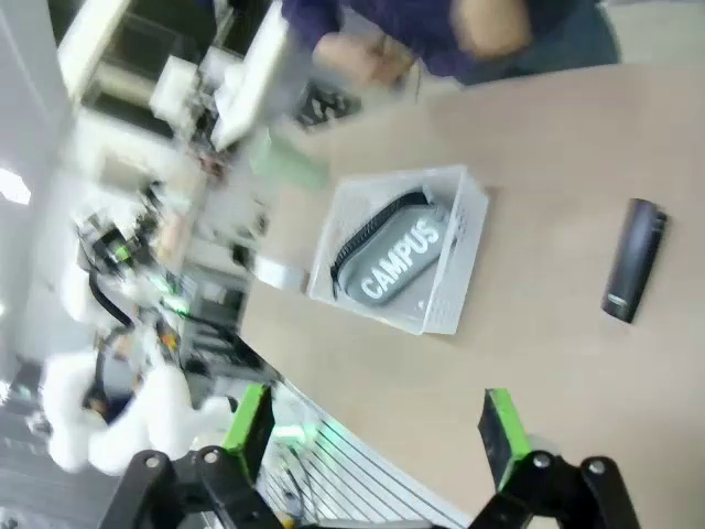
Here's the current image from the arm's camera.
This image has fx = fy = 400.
Depth reading at point (x=436, y=457), in m? Return JSON.
Answer:
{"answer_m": 0.48}
Which is closer: point (x=362, y=347), point (x=210, y=259)? Return JSON.
Answer:
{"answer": "point (x=362, y=347)"}
Tell me how far it is between point (x=83, y=51) and point (x=362, y=347). (in m) Return JSON.
Answer:
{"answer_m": 4.47}
Which is closer: point (x=117, y=98), point (x=224, y=109)? Return JSON.
Answer:
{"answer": "point (x=224, y=109)"}
Camera-to-point (x=83, y=51) range, in m? Return JSON.
Answer:
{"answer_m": 3.06}
Find the distance between point (x=149, y=105) and the camera. (in m) Return JSON.
Answer:
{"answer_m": 3.79}
What's the length of the vector from point (x=224, y=109) to point (x=436, y=457), in m? Return JSON.
Answer:
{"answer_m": 1.86}
